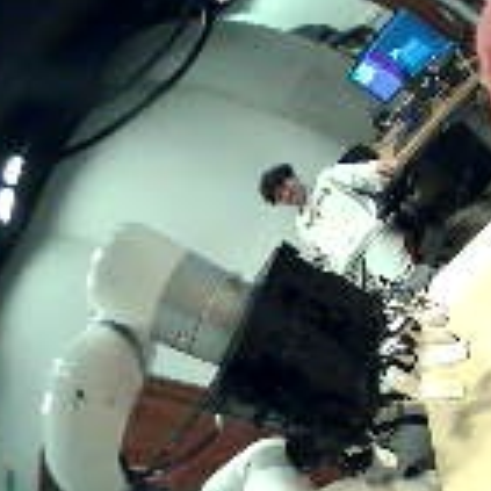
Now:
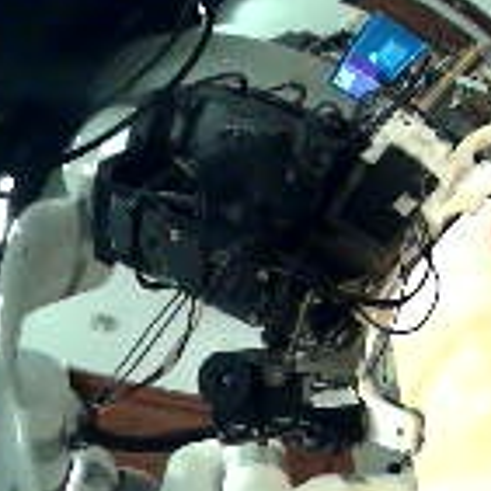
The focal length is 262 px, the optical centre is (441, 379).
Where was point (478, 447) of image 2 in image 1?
out of view
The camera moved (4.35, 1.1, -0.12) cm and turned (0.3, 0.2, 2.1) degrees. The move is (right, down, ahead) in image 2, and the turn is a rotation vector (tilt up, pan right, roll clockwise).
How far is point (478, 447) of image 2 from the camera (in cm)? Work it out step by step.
Match in image 1: out of view, so can't triangulate
Estimated depth ≈ 32.9 cm
